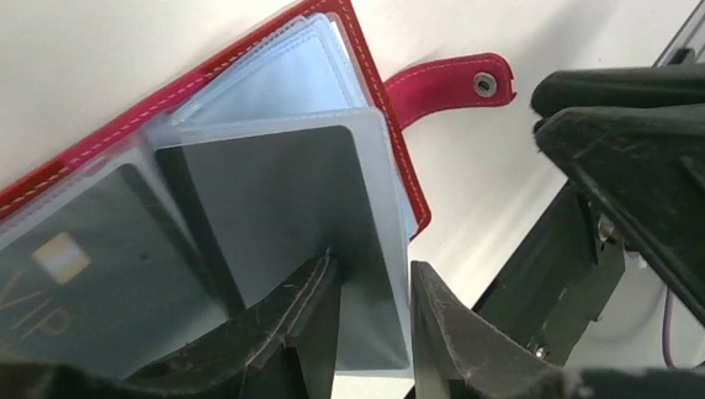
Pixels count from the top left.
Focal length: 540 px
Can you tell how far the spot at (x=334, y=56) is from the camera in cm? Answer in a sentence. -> That's 17.8 cm.
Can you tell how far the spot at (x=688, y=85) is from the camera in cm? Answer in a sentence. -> That's 15.0 cm.
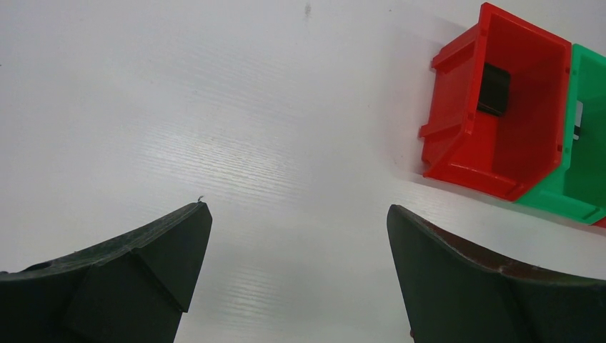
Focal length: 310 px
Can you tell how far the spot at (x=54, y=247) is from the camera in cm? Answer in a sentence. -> That's 26.0 cm.
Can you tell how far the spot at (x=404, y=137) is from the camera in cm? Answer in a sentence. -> That's 35.8 cm.
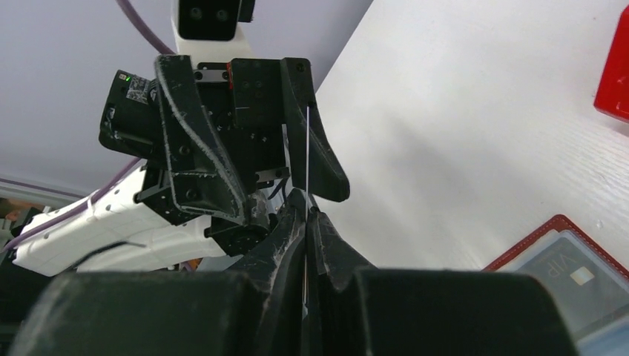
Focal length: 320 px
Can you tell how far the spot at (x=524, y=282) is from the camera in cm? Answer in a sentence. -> That's 3.4 cm.
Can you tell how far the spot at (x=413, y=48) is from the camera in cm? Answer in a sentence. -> That's 43.1 cm.
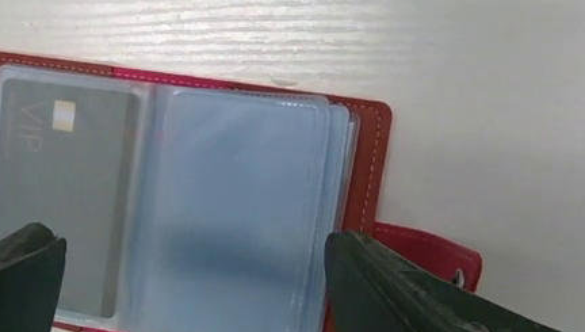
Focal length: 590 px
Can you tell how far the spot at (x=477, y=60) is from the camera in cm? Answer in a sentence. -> That's 20.4 cm.
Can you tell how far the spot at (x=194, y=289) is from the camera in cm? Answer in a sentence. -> That's 21.0 cm.
